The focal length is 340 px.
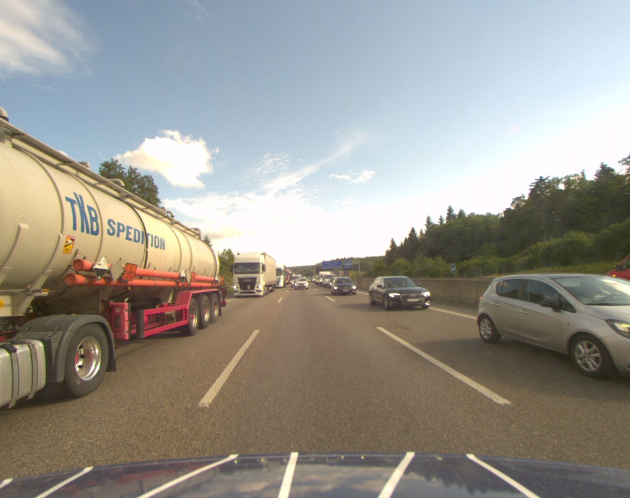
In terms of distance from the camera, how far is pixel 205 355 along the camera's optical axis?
7.28 meters

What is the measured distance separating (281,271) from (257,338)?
45152 mm

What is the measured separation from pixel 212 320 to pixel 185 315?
9.42 feet

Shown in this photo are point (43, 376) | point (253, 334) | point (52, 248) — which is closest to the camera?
point (43, 376)

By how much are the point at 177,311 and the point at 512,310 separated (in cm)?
761

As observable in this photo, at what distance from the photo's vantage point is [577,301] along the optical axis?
6.48 metres

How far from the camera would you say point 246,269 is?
3015 centimetres

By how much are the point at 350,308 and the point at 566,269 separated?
3498cm

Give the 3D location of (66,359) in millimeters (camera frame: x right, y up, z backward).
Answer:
(-3132, -1388, -4008)

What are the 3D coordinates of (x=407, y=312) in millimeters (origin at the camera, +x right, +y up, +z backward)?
(3911, -2758, -14864)

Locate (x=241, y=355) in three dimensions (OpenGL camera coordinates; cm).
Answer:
(-165, -235, -729)

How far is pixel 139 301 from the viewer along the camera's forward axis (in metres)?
8.69

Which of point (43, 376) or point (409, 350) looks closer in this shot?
point (43, 376)

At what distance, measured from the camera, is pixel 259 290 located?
28.1 m

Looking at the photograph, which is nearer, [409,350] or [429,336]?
[409,350]

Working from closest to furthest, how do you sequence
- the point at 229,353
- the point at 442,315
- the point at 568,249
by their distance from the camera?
the point at 229,353 → the point at 442,315 → the point at 568,249

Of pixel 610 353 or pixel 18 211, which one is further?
pixel 610 353

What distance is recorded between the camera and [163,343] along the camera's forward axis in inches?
348

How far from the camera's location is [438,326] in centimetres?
1062

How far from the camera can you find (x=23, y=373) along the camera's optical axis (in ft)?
11.1

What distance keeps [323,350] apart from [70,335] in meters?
4.93

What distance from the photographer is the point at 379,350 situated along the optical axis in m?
7.45

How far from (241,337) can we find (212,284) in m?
3.10
